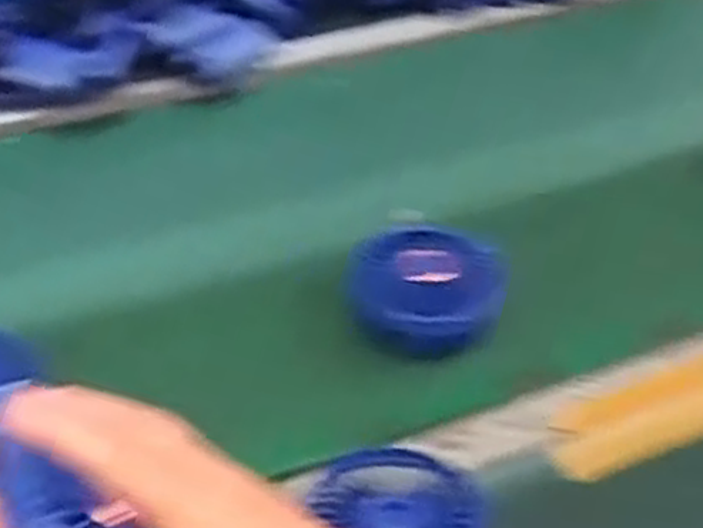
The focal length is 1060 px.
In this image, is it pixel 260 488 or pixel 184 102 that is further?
pixel 184 102

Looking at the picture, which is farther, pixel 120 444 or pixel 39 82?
pixel 39 82

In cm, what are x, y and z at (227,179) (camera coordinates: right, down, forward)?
(-9.4, -6.4, 79.4)

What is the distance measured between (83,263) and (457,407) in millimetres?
278

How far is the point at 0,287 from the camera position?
2.359 ft

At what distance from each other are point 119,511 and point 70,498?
1.9cm

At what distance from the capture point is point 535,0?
3.310 feet

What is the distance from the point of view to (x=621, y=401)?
0.629m

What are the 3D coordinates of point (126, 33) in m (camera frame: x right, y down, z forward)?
(-0.185, -0.188, 0.848)

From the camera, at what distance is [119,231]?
0.754 m

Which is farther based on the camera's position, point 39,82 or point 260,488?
point 39,82

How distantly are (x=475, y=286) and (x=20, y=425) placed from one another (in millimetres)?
321

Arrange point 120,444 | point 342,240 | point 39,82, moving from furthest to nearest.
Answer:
point 39,82
point 342,240
point 120,444

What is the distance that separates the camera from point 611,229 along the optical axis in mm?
777

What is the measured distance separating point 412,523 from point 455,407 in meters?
0.125

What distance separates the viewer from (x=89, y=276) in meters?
0.734

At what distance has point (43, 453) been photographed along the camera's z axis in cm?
39.8

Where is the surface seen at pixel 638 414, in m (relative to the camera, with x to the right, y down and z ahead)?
(0.161, 0.084, 0.626)

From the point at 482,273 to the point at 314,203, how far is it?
169 millimetres

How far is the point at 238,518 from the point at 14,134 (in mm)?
510

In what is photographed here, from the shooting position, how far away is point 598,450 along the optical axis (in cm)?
60.7

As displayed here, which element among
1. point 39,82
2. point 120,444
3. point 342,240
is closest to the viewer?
point 120,444

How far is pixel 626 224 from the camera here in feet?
2.554
